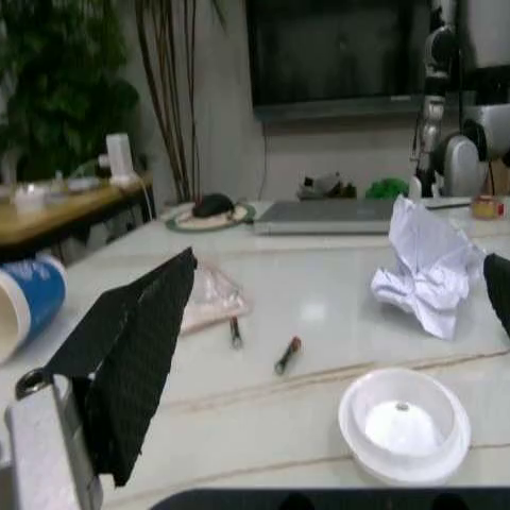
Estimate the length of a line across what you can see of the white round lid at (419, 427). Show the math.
True span ≈ 9.5 cm
Edges: (340, 427), (470, 427)
Span in pixels = 470 − 340 = 130 px
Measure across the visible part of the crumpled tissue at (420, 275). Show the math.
True span ≈ 11.9 cm
Edges: (404, 311), (445, 221)
Span in pixels = √((445 − 404)² + (311 − 221)²) = 99 px
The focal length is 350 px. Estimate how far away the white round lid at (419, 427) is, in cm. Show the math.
Distance from the camera = focal length × true span / span in pixels = 350 × 9.5 / 130 = 25.6 cm
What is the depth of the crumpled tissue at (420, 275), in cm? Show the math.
Distance from the camera = focal length × true span / span in pixels = 350 × 11.9 / 99 = 42.1 cm
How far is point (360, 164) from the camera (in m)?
2.472
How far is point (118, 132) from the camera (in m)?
2.525
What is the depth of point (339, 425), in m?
0.249
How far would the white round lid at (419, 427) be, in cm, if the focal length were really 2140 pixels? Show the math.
Distance from the camera = focal length × true span / span in pixels = 2140 × 9.5 / 130 = 156.4 cm
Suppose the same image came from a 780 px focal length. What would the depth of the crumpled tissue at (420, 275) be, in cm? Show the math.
Distance from the camera = focal length × true span / span in pixels = 780 × 11.9 / 99 = 93.8 cm
